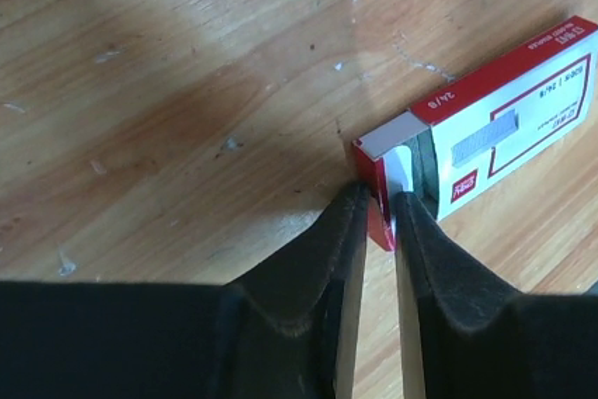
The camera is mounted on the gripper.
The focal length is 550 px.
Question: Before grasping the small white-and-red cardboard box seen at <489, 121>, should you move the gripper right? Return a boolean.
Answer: true

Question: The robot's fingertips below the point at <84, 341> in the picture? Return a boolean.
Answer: false

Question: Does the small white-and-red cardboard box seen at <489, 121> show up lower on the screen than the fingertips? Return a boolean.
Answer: false

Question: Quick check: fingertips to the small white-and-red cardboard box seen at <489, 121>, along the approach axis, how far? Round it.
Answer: 2 cm

